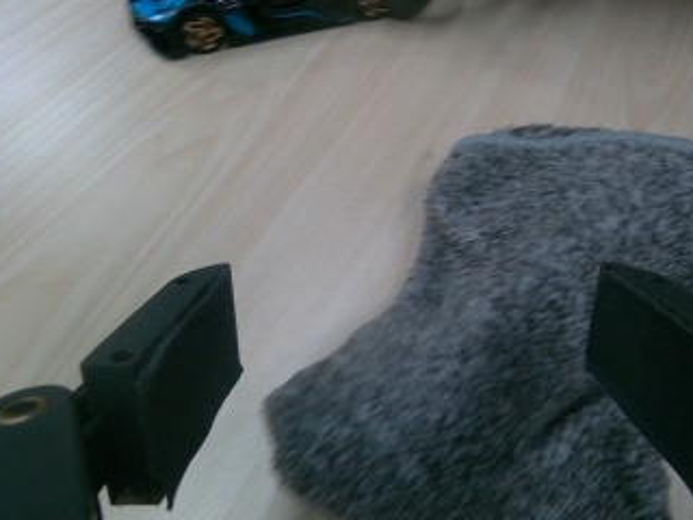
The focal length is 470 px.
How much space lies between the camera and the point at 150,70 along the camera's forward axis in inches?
9.17

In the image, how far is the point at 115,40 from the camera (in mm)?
244

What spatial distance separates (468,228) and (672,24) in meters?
0.207

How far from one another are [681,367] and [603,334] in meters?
0.020

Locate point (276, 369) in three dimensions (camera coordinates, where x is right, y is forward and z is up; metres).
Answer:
(-0.023, 0.158, -0.036)

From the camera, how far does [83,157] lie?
0.205m

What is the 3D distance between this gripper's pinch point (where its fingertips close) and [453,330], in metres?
0.018

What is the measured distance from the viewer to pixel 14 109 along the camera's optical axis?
0.220 meters

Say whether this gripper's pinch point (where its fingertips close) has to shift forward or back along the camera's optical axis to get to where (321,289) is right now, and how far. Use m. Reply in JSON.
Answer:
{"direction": "forward", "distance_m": 0.059}

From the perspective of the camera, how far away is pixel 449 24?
0.818ft

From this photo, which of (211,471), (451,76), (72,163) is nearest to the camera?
(211,471)

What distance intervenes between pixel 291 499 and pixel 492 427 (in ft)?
0.211

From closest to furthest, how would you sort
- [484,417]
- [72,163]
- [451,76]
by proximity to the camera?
[484,417], [72,163], [451,76]

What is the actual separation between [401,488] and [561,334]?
0.056 m

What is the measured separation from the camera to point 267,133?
0.692ft

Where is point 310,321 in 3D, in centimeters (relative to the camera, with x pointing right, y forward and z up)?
(-1.2, 16.6, -2.2)

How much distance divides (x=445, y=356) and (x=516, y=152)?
0.271 feet

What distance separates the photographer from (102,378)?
0.065m

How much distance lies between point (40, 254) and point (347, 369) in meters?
0.134

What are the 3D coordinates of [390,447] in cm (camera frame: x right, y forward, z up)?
(1.1, 11.0, -4.4)

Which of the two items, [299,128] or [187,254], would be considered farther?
[299,128]

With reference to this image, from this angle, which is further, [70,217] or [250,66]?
[250,66]

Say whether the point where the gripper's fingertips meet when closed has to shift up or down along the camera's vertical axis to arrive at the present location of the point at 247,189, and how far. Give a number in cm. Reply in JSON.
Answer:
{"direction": "up", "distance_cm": 3.7}

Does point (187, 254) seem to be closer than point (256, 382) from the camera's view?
No

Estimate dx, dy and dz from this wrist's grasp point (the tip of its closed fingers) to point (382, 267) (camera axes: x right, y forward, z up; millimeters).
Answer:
(-1, 63, 5)

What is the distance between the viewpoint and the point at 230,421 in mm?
150

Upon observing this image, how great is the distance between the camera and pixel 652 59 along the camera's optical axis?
0.235 metres
